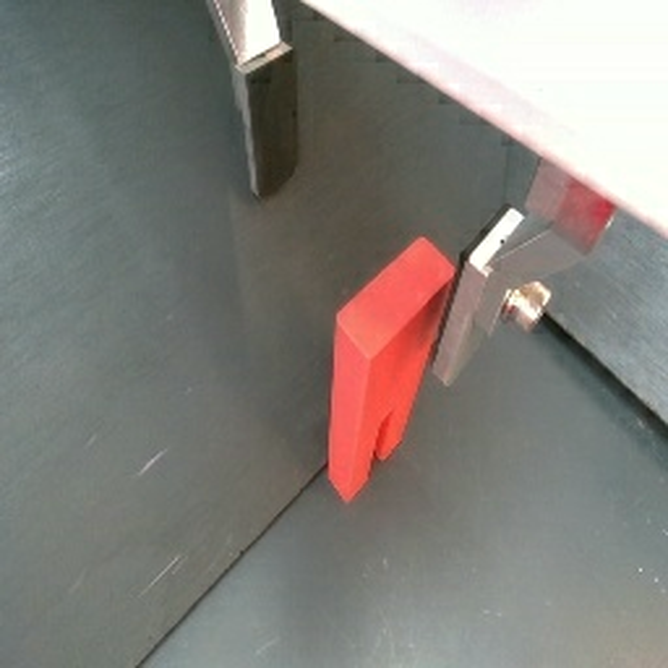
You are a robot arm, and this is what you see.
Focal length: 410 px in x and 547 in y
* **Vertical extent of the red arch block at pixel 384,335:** 0.101 metres
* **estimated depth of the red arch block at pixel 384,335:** 0.119 metres
